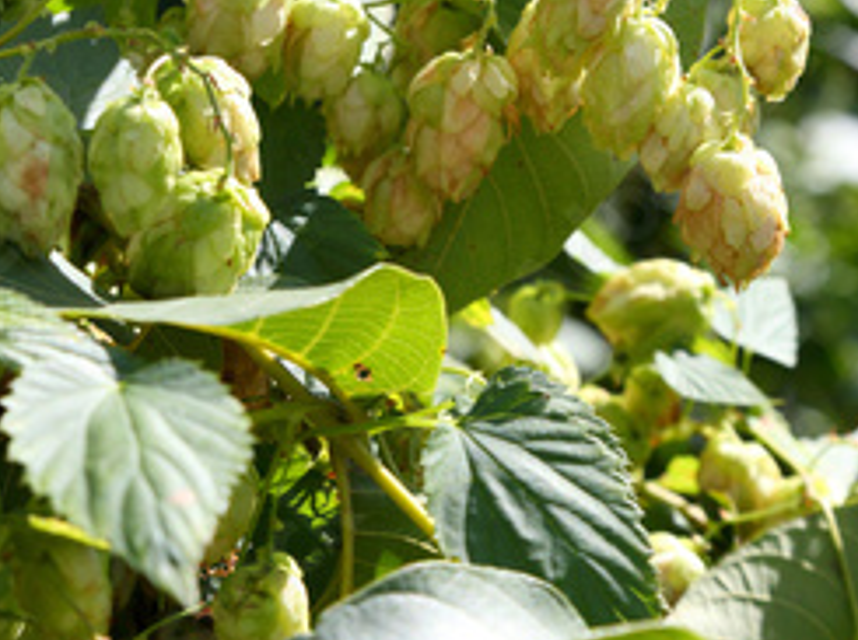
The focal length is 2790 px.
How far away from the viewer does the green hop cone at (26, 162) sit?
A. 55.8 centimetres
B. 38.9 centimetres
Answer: A.
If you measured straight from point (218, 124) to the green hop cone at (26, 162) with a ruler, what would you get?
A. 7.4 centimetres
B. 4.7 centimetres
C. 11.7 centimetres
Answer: B.
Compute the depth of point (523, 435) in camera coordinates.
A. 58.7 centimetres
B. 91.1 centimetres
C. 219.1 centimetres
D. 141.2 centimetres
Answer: A.
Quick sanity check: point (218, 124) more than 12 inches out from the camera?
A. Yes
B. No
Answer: A.
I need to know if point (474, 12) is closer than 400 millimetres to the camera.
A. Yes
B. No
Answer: B.
